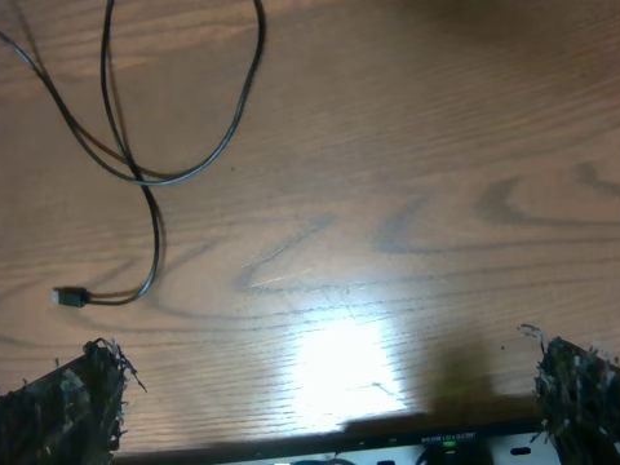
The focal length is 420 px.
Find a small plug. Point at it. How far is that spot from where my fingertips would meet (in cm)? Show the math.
Where the fingertips would meet: pixel (319, 384), depth ≈ 9.5 cm
Small plug: pixel (67, 296), depth ≈ 42.1 cm
Forward = object depth - fingertip depth = 42.1 - 9.5 = 32.6 cm
Right of the fingertips ≈ -25.5 cm
Down from the fingertips ≈ 3.2 cm
Total distance = √(forward² + right² + down²) = √(32.6² + (-25.5)² + 3.2²) = 41.5 cm
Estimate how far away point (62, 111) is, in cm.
41.1
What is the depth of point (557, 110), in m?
0.335
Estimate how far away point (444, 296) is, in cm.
36.4
